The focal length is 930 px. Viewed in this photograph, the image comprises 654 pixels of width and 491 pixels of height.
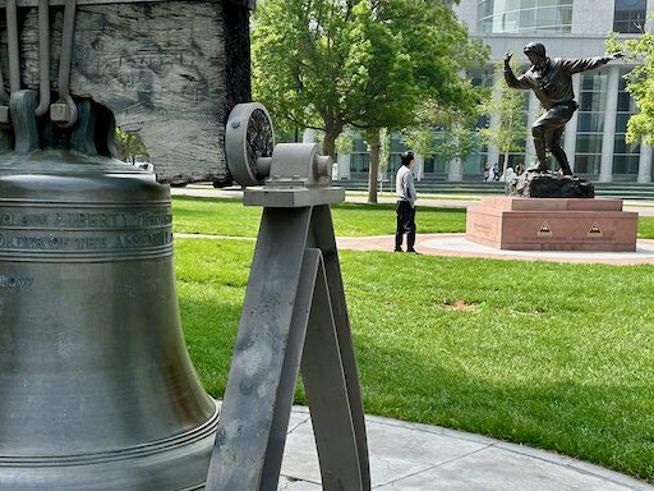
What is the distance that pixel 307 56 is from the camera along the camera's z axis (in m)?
30.6

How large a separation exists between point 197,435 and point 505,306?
8697mm

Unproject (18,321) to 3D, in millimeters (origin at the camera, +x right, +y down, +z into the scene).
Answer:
(-921, 226, 2710)

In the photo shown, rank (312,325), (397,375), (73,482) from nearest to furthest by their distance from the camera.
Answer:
(73,482)
(312,325)
(397,375)

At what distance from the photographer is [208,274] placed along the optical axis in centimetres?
1248

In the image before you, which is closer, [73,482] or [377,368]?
[73,482]

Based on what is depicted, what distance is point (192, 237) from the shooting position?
1750cm

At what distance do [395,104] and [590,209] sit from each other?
1272 cm

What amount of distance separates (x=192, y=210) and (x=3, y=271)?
920 inches

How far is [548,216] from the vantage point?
59.0ft

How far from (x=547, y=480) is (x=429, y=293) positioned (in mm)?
6858

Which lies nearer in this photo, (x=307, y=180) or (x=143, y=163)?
(x=307, y=180)

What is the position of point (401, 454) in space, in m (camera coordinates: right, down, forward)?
(0.43, 1.21, 5.45)

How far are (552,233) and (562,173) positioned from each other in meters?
2.78

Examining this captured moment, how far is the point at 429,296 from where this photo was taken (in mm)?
11747

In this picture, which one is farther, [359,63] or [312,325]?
[359,63]

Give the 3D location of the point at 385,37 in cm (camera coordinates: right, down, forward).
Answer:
(176, -644, 2975)

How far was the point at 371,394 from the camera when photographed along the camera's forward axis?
6823 mm

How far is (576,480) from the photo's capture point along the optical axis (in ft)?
16.9

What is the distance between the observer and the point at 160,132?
2.67 meters

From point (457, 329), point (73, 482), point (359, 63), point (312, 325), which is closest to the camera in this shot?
point (73, 482)

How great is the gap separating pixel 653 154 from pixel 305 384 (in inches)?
2359

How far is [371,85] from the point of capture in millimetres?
30114
